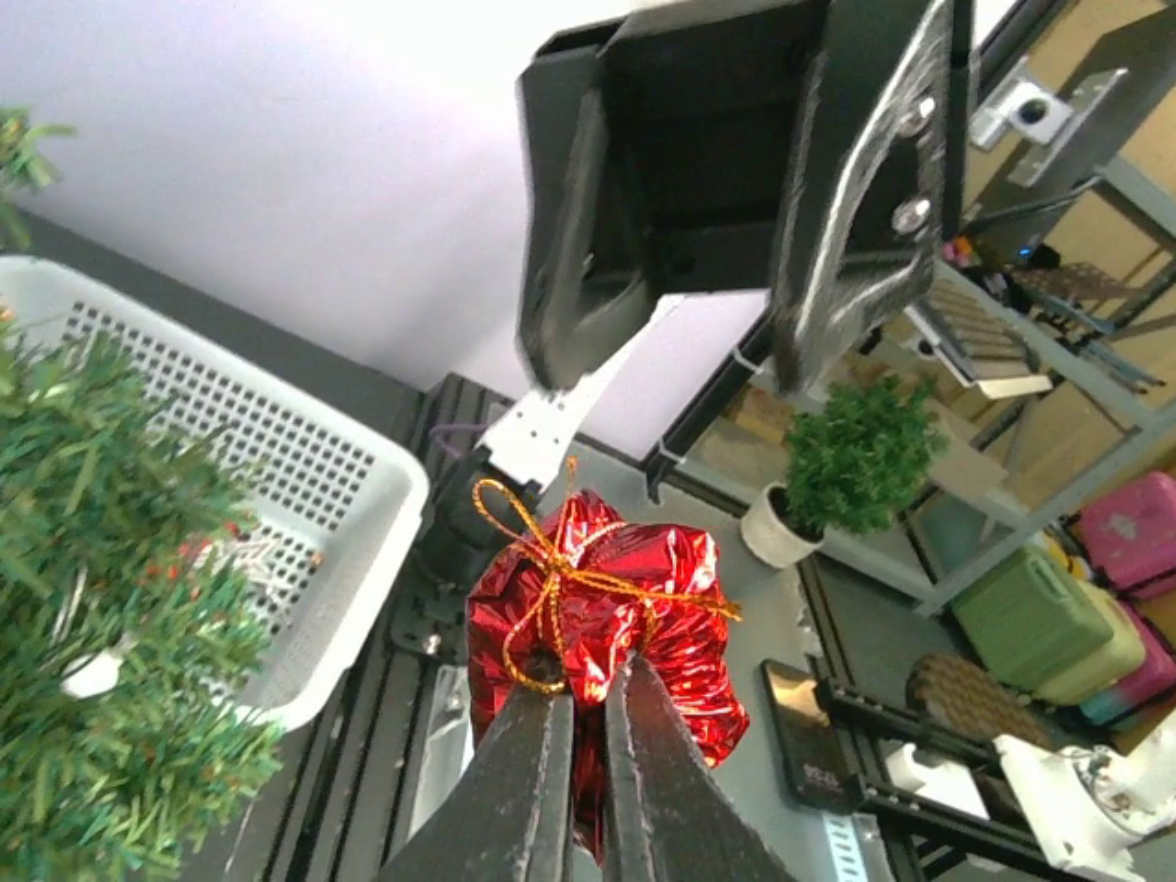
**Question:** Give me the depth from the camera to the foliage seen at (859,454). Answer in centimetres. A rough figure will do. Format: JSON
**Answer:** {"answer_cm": 82}

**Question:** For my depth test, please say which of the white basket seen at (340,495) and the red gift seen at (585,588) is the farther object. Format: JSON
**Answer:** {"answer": "white basket"}

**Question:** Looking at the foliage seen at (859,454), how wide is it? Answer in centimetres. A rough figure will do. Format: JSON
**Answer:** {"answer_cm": 16}

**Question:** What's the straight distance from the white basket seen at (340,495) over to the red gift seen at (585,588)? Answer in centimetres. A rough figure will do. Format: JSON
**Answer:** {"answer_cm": 55}

